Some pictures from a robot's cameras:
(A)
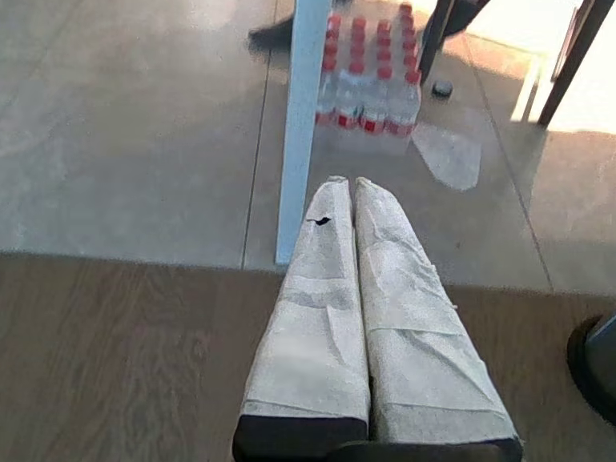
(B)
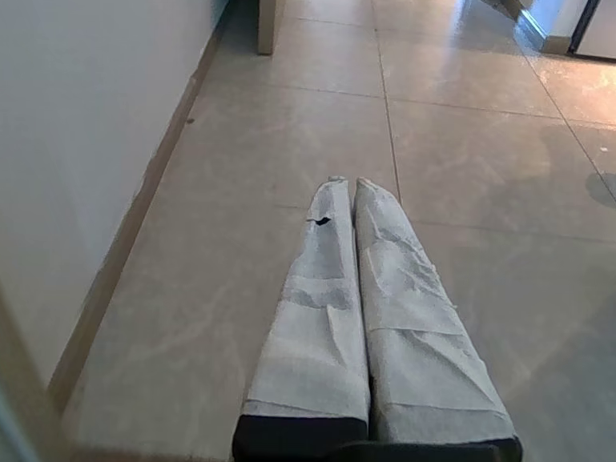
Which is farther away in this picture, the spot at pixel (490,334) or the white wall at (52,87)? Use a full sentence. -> Of the spot at pixel (490,334) and the white wall at (52,87), the more remote from the camera is the spot at pixel (490,334).
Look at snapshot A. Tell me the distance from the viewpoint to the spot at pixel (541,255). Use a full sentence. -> The distance between the lens and the spot at pixel (541,255) is 108.4 centimetres.
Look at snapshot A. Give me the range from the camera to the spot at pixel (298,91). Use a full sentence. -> From the lens, the spot at pixel (298,91) is about 70.0 centimetres away.
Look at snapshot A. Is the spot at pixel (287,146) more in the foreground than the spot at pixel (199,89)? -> yes
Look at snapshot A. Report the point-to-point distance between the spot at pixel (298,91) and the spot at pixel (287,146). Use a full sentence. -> The real-world distance between the spot at pixel (298,91) and the spot at pixel (287,146) is approximately 9.6 centimetres.
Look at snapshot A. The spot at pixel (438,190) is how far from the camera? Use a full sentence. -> The z-distance from the camera to the spot at pixel (438,190) is 117.6 centimetres.
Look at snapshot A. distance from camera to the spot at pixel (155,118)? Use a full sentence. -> From the look of it, the spot at pixel (155,118) is 124.6 centimetres from the camera.
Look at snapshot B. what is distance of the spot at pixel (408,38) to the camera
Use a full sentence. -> The camera sees the spot at pixel (408,38) at a depth of 212.7 centimetres.
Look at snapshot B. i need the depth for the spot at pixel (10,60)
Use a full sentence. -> The spot at pixel (10,60) has a depth from the camera of 57.9 centimetres.
